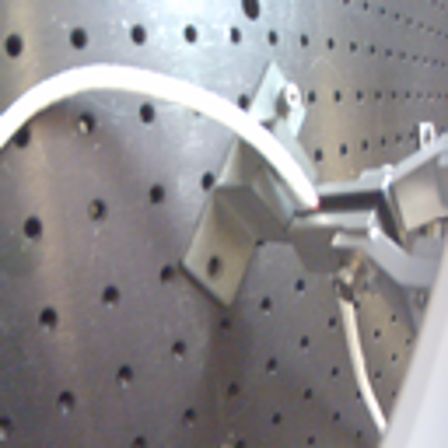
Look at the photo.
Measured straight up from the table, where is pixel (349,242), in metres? 0.065 m
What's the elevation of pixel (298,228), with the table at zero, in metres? 0.042 m
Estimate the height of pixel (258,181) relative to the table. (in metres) 0.027 m
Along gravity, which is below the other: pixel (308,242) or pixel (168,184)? pixel (168,184)
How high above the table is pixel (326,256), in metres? 0.050 m
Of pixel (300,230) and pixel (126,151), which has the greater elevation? pixel (300,230)
